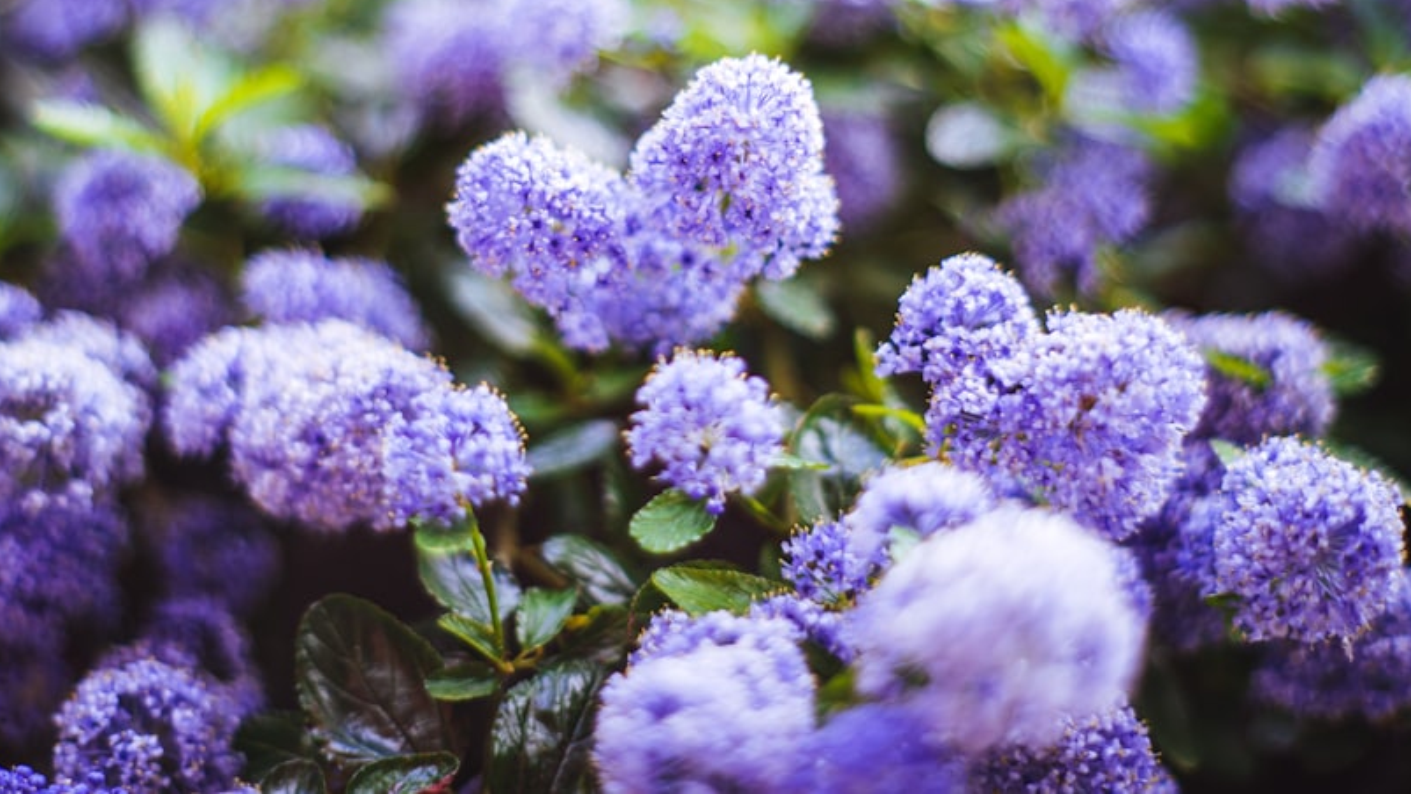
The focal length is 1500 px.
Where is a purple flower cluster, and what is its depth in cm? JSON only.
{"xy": [658, 211], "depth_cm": 17.2}
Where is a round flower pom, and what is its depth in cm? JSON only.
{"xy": [1000, 631], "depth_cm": 13.5}
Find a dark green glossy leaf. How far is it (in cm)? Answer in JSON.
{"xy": [366, 682], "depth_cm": 17.6}
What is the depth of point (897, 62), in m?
0.241
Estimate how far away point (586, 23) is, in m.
0.218
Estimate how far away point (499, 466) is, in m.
0.167
